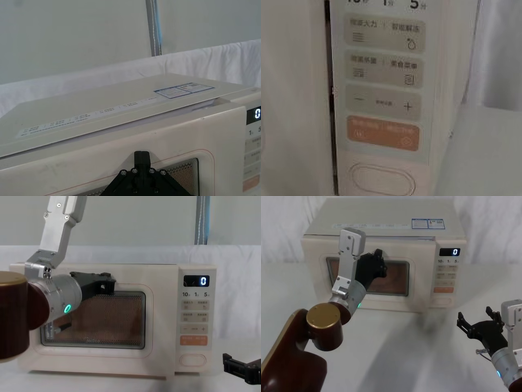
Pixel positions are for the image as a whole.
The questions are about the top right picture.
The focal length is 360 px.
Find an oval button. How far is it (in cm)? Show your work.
Pixel: (383, 180)
Edge pixels: (349, 172), (414, 187)
Apparent span = √((414 − 349)² + (187 − 172)²) = 67 px
Physical span ≈ 5.8 cm
Depth = focal length × physical span / apparent span = 360 × 5.8 / 67 = 31.2 cm
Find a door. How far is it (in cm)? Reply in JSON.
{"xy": [270, 25], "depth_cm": 26.0}
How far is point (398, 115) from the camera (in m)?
0.273
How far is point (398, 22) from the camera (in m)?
0.242
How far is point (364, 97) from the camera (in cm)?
27.2
